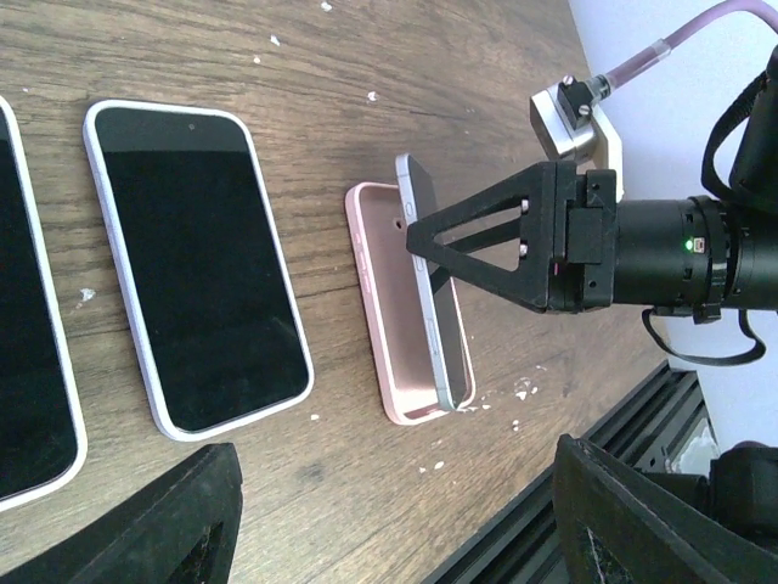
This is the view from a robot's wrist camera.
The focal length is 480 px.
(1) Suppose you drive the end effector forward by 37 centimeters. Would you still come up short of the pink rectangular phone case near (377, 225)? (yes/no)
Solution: No.
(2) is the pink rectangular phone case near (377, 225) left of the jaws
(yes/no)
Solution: Yes.
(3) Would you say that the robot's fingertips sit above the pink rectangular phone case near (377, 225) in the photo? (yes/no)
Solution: No.
